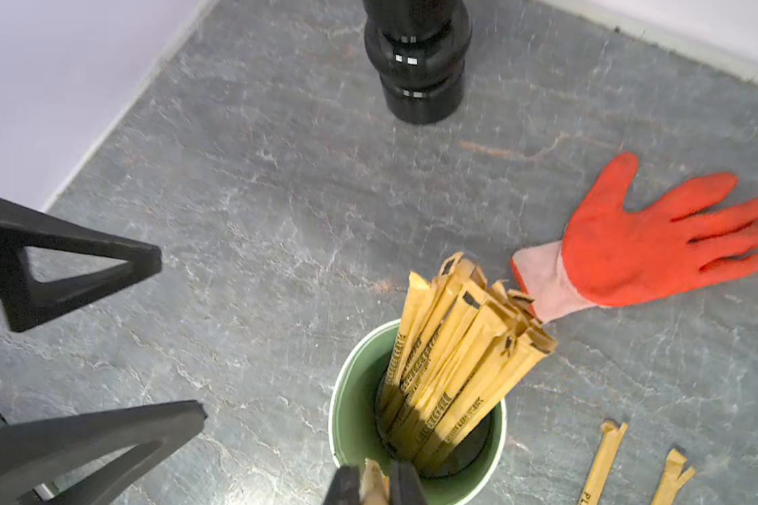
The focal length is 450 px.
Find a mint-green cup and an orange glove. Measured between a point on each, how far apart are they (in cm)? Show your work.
Mint-green cup: pixel (354, 438), depth ≈ 29.3 cm
Orange glove: pixel (622, 259), depth ≈ 41.0 cm
Gap across the image ≈ 26.1 cm
Depth gap = 41.0 - 29.3 = 11.7 cm
Distance = √(gap across the image² + depth gap²) = √(26.1² + 11.7²) = 28.6 cm
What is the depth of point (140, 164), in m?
0.561
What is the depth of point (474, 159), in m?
0.478
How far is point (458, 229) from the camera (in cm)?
45.7
